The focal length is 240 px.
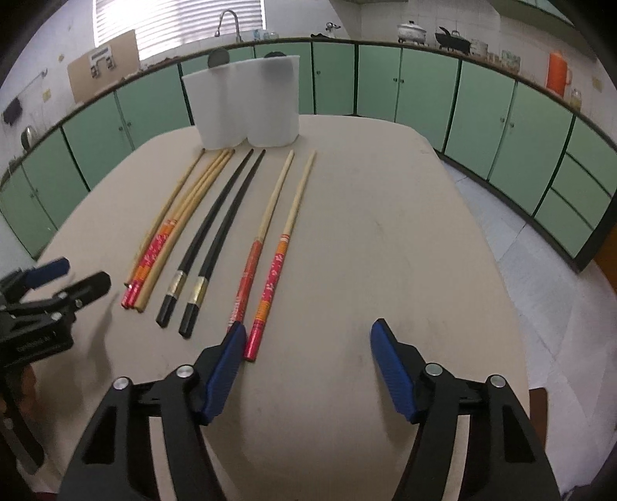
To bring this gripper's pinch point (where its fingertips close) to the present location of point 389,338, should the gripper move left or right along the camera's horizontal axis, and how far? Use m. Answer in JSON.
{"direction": "right", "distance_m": 0.034}

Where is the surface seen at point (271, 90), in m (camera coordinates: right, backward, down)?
(-0.042, -0.216, -0.196)

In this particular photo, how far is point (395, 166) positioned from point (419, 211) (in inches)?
3.18

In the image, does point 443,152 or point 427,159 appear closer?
point 427,159

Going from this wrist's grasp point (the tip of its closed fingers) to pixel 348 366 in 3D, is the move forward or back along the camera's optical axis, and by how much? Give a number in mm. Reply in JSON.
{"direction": "back", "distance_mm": 20}

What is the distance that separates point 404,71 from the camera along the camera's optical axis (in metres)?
1.14

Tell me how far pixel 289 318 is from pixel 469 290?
4.72 inches

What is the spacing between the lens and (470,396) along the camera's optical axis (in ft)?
0.19

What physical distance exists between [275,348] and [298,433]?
1.82 inches

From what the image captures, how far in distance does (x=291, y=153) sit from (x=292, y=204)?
10.0cm

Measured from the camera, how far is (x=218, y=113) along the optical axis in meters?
0.24

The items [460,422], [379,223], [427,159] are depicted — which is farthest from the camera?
[427,159]

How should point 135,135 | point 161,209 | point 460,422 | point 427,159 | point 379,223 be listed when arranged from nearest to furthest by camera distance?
point 460,422 < point 379,223 < point 161,209 < point 427,159 < point 135,135

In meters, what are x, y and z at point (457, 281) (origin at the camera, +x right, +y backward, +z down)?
(0.100, -0.137, 0.013)

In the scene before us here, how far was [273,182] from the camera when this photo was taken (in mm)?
218

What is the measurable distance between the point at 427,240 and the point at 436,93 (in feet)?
5.13

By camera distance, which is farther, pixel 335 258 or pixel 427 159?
pixel 427 159

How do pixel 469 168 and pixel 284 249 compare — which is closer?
pixel 284 249

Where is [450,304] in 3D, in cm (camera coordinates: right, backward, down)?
(8.8, -12.7, 2.6)

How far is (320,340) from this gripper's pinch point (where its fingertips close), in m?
0.01

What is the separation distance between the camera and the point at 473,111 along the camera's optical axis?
0.91 metres

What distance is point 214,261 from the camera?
0.16 metres

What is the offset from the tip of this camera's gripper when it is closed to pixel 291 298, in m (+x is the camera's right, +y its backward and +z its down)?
(-0.011, -0.007, -0.016)

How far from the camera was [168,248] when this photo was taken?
16.3 cm

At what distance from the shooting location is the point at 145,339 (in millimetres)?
118

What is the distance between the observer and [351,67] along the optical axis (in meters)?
1.44

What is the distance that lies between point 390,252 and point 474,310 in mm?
71
